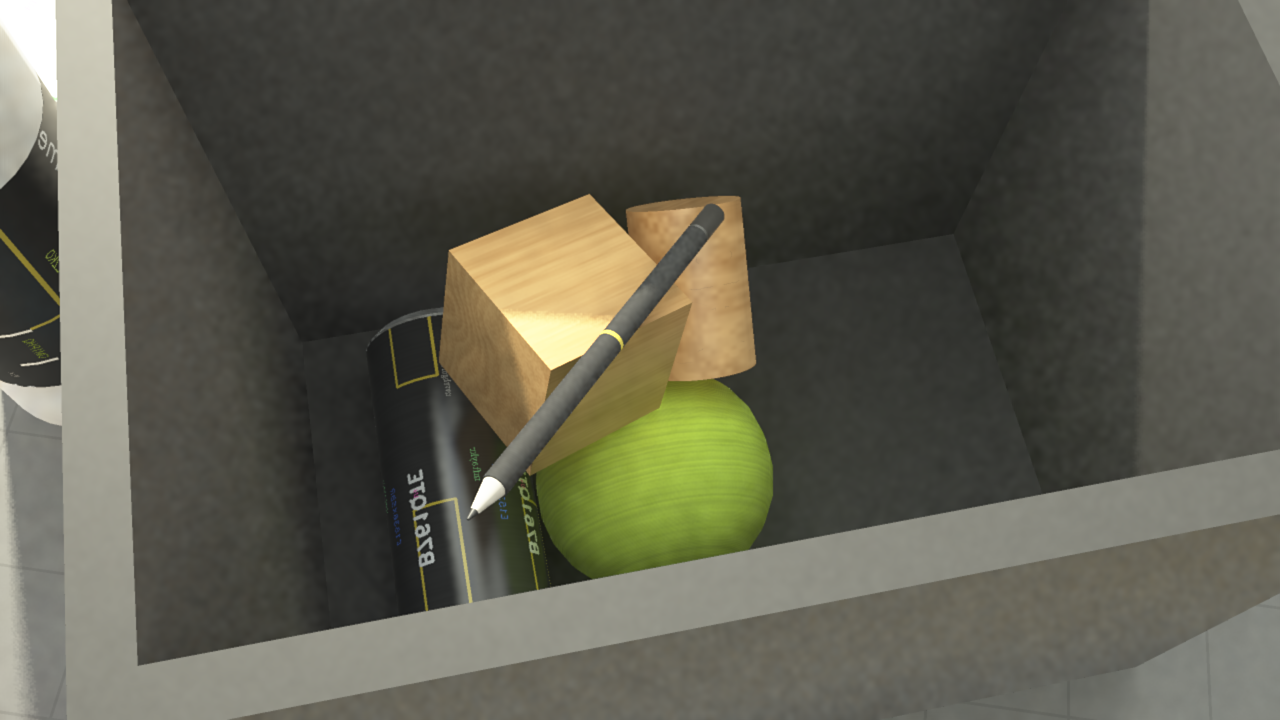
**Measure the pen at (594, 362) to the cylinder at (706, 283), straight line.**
7.4 centimeters

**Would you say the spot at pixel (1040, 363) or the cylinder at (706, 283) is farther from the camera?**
The spot at pixel (1040, 363)

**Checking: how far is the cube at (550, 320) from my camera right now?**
36.3 centimeters

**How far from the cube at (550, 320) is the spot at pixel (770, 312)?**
17.8 centimeters

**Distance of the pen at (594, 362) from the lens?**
34.3 centimeters

